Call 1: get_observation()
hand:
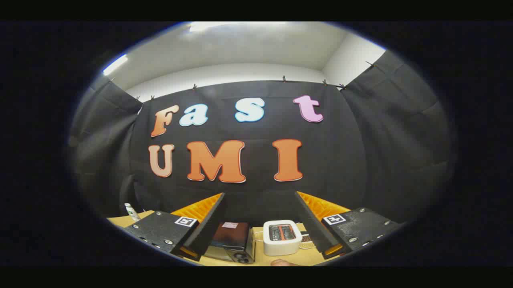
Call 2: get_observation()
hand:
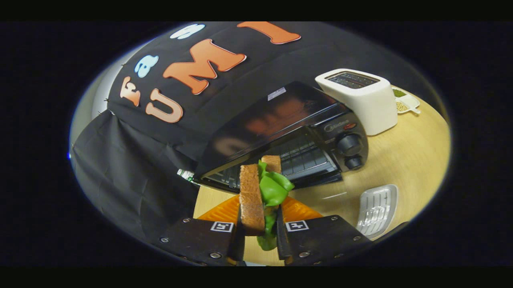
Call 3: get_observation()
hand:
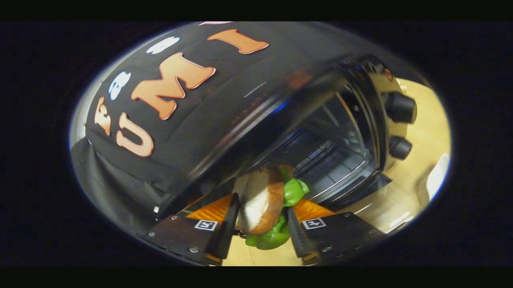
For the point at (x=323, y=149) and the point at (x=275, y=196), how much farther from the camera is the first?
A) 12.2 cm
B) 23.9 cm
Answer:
A
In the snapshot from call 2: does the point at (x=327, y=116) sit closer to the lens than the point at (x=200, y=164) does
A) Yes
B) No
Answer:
A
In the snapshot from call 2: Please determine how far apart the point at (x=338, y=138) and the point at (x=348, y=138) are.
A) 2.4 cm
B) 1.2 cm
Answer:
B
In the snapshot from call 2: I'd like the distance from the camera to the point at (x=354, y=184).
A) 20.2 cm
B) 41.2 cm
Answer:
A
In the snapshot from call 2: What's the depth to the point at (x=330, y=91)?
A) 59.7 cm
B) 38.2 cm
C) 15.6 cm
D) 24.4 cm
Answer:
D
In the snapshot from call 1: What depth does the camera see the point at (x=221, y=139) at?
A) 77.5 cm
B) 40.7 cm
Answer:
A
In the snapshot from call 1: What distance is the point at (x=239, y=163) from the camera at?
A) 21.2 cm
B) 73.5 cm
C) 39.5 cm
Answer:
B
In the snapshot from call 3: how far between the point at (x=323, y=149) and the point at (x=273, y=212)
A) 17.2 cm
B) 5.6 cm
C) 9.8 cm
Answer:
A
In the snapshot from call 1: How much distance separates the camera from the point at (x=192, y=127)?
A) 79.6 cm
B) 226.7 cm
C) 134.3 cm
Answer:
A
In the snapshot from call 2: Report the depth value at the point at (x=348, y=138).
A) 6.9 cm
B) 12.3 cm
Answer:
B
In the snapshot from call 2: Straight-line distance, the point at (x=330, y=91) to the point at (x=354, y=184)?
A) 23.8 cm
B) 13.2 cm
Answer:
A
